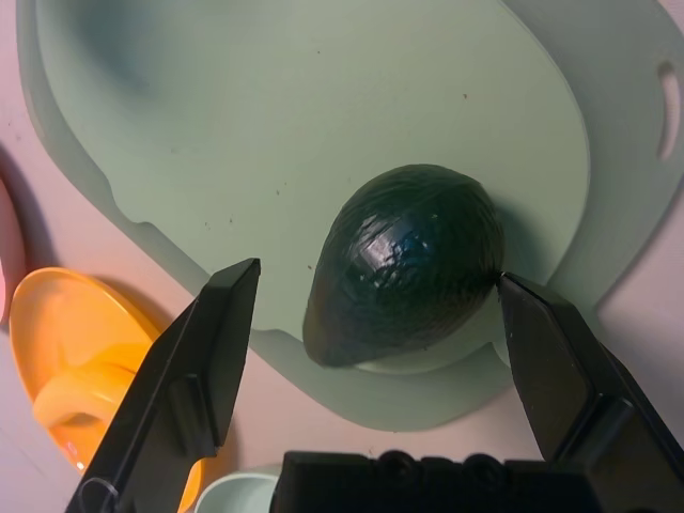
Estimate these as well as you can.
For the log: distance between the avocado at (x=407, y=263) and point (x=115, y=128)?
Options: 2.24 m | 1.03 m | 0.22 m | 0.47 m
0.22 m

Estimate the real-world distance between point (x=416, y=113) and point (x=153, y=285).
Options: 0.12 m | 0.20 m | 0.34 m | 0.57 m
0.20 m

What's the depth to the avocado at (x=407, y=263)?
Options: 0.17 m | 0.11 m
0.11 m

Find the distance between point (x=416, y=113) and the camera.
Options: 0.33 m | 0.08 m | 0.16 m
0.16 m

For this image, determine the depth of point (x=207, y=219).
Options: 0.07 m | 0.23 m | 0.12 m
0.23 m

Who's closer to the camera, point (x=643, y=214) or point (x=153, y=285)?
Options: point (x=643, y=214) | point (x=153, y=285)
point (x=643, y=214)

